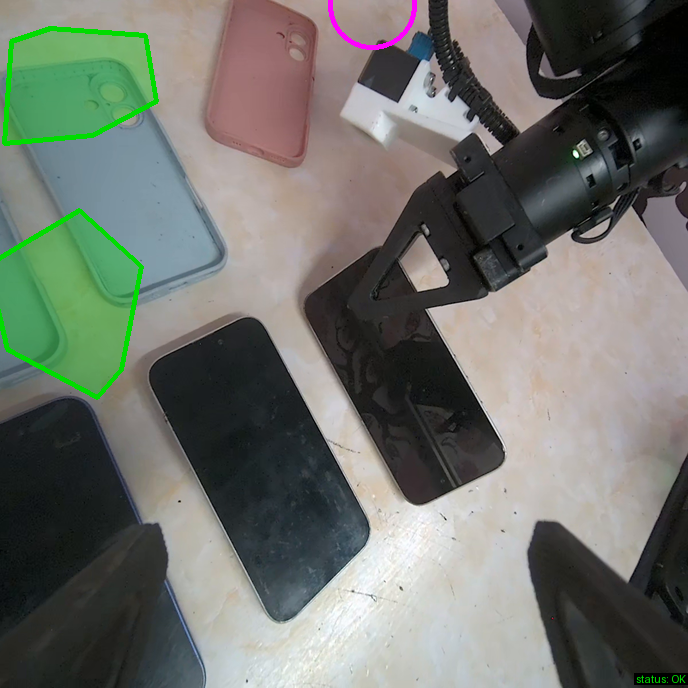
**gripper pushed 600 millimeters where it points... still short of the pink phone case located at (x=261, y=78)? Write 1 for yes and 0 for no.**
0

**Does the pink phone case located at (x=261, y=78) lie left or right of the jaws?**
Left

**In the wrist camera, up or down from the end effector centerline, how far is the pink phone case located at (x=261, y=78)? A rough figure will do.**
117 millimeters up

